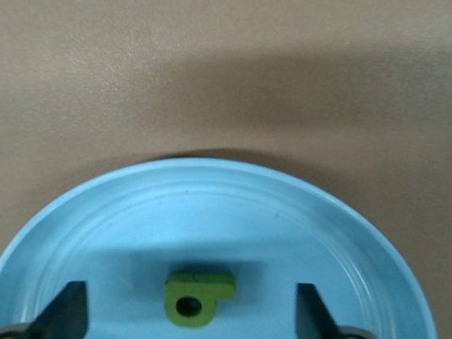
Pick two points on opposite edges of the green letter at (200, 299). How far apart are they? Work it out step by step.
Real span ≈ 2.5 cm
Edges: (200, 272), (200, 327)
Apparent span = 327 − 272 = 55 px
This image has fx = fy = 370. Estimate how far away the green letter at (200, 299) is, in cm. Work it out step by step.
Depth = focal length × real span / apparent span = 370 × 2.5 / 55 = 16.8 cm
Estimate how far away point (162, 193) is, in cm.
16.0
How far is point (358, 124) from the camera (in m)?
0.158
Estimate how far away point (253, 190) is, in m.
0.155
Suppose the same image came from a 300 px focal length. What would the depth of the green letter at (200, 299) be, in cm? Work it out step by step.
Depth = focal length × real span / apparent span = 300 × 2.5 / 55 = 13.6 cm
